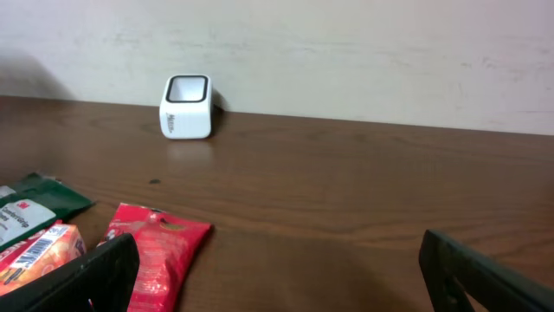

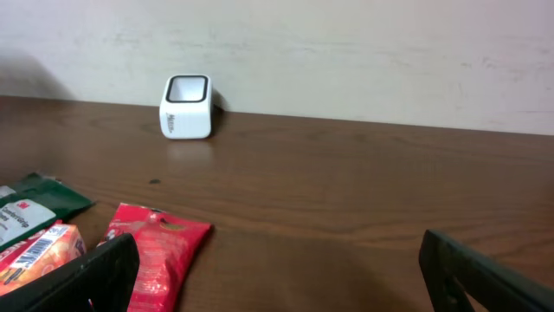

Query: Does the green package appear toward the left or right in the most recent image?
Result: Left
